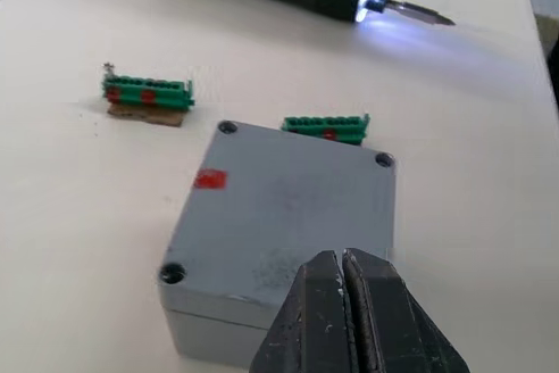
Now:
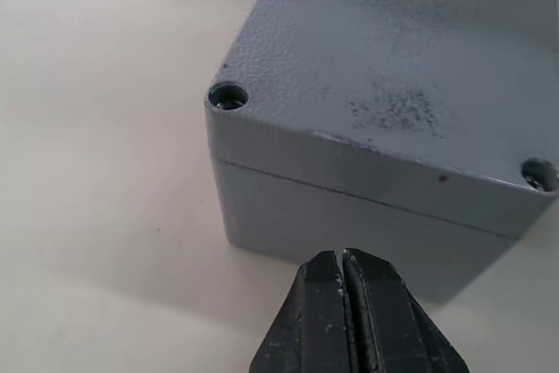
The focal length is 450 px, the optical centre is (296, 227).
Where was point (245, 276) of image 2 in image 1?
out of view
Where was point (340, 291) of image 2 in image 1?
on the gripper
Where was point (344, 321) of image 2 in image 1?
on the gripper
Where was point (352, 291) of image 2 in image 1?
on the gripper
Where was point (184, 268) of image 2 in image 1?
out of view
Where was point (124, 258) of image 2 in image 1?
out of view
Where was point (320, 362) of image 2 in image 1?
on the gripper
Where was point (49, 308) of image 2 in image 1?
out of view
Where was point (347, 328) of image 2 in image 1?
on the gripper
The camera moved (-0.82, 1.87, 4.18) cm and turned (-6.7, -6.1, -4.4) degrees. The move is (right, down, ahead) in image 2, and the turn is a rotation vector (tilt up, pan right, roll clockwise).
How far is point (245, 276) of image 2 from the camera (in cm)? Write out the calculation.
Match in image 1: out of view, so can't triangulate
Depth by eye: about 11.5 cm
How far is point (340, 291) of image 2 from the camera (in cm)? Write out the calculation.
Match in image 1: it moves with the camera, so can't triangulate
Depth by eye: about 7.7 cm
